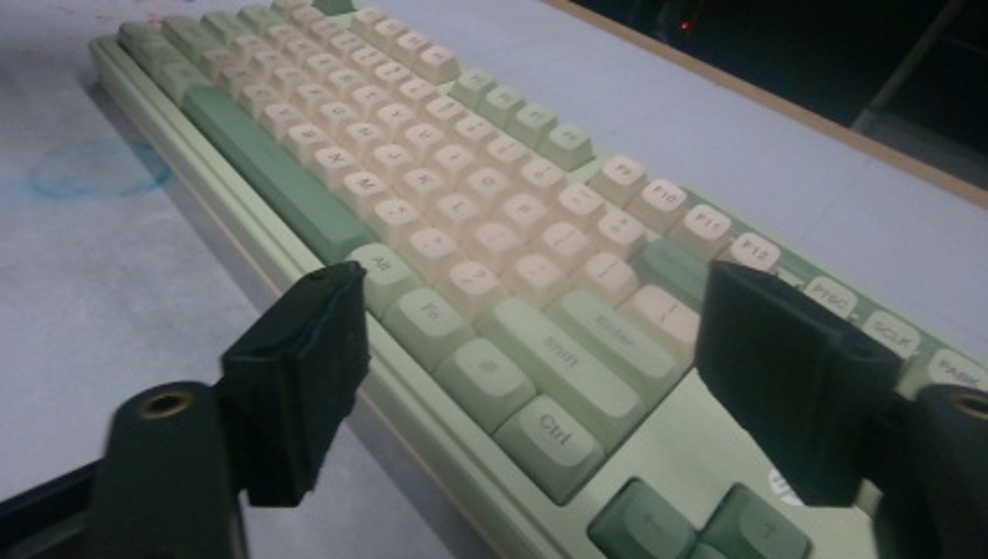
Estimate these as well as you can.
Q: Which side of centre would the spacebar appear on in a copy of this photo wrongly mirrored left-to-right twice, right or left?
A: left
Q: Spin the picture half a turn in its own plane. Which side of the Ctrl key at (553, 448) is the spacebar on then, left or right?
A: right
